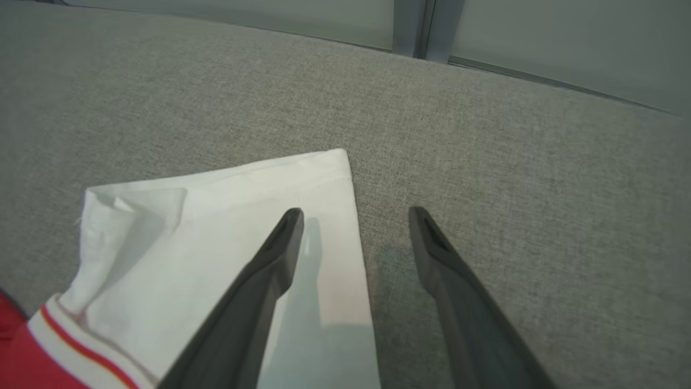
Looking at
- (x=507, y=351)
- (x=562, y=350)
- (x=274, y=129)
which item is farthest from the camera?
(x=274, y=129)

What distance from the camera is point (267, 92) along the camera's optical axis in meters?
0.17

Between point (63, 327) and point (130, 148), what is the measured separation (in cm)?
9.9

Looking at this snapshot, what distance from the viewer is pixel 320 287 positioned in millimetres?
123

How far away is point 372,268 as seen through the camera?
129 mm

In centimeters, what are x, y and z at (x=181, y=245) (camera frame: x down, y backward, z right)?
(2.7, -13.3, -8.1)

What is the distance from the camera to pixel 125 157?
0.16m

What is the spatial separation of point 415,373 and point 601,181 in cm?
13.9

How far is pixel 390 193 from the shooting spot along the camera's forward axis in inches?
5.57

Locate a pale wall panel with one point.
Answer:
[540,43]

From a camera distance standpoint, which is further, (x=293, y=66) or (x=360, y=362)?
(x=293, y=66)

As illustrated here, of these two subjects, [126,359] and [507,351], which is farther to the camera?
[126,359]

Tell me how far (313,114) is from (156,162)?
9.6 centimetres

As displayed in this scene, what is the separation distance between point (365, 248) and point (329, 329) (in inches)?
1.57

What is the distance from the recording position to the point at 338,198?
0.14m

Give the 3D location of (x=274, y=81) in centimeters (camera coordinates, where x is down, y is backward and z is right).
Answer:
(-7.3, -17.5, -4.5)

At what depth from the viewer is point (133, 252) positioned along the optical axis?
0.13 metres

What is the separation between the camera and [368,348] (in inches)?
4.52
